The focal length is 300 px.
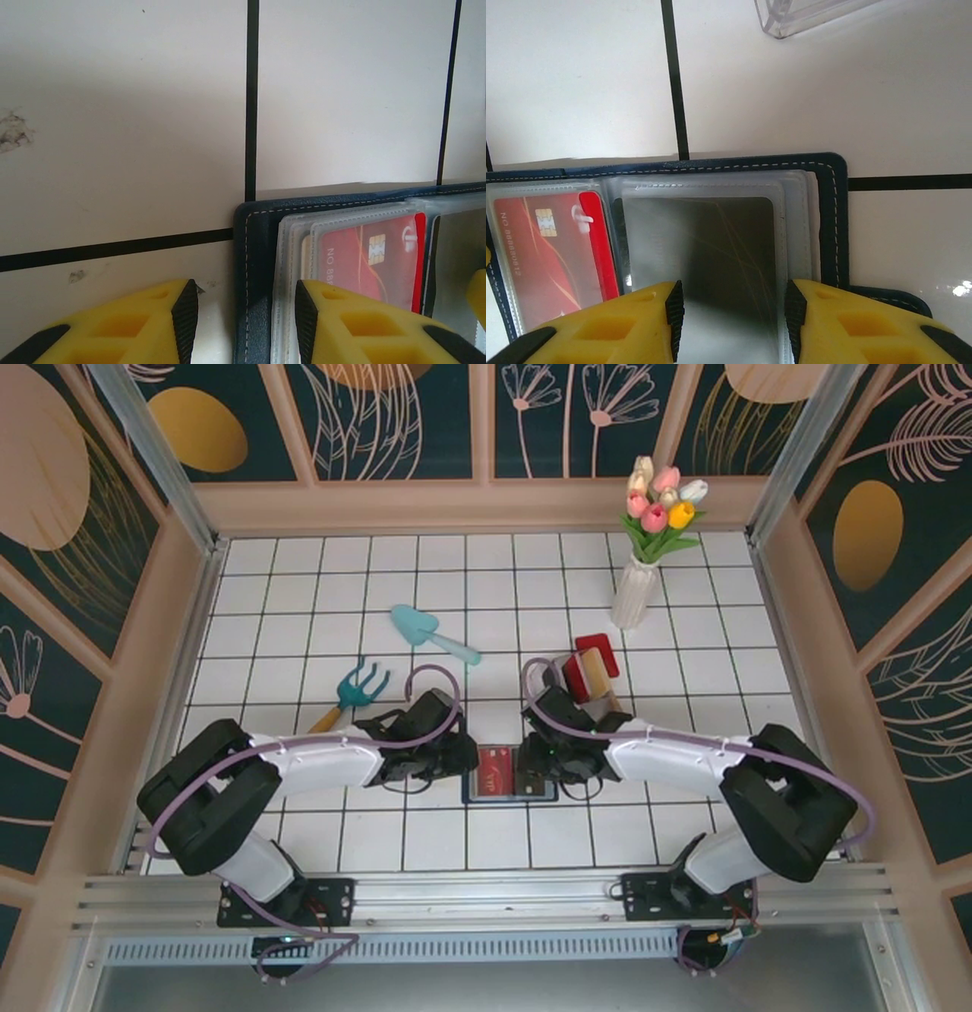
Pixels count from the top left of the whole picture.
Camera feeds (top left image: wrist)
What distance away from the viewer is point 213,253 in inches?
3.73

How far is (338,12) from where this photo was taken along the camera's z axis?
0.337 ft

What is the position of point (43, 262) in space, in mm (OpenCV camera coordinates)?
(-50, 20, 75)

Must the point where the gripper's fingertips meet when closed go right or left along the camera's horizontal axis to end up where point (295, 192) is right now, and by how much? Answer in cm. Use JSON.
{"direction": "right", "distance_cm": 1.8}

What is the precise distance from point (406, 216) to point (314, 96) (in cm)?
5.9

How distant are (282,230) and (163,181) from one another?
0.131 ft

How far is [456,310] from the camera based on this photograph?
0.504 ft

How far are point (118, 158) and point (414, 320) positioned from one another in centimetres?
8.0

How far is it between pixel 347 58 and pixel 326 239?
0.065m

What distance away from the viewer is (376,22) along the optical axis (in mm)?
110

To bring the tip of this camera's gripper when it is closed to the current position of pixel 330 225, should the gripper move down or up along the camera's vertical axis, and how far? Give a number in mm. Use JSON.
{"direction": "up", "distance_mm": 20}

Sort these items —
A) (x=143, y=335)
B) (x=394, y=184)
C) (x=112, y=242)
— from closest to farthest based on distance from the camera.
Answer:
(x=143, y=335), (x=112, y=242), (x=394, y=184)

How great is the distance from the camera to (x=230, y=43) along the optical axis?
0.288ft

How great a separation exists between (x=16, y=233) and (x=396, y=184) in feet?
0.437

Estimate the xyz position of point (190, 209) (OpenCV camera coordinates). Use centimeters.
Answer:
(-1.5, 0.8, 9.0)

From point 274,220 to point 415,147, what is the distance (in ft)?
0.255

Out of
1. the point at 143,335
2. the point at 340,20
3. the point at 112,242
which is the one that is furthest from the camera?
the point at 340,20

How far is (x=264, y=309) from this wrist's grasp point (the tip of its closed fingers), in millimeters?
10

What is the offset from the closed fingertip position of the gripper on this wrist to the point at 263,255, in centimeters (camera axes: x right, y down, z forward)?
(0.5, -1.2, 0.1)

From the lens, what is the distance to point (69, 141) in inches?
2.90

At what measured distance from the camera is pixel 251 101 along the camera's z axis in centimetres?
9.3

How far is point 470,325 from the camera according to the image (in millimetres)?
160

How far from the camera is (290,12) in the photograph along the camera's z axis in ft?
0.310

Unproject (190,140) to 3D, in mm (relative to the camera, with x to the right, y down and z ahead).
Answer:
(-15, -12, 87)

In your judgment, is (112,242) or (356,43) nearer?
(112,242)

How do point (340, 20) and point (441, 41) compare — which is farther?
point (441, 41)
